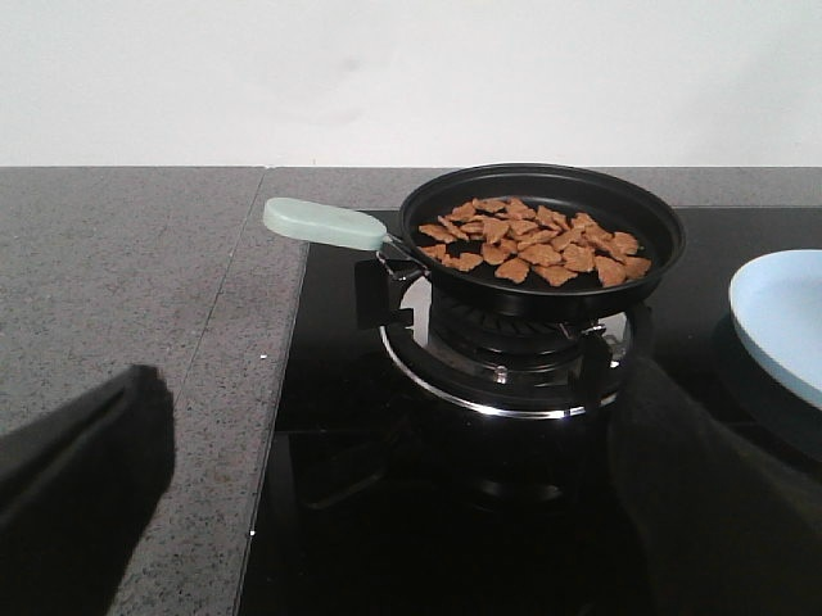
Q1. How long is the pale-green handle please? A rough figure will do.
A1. 64 millimetres

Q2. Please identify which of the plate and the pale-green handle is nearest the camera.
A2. the pale-green handle

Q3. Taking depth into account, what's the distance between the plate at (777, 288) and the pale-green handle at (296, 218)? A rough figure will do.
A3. 338 millimetres

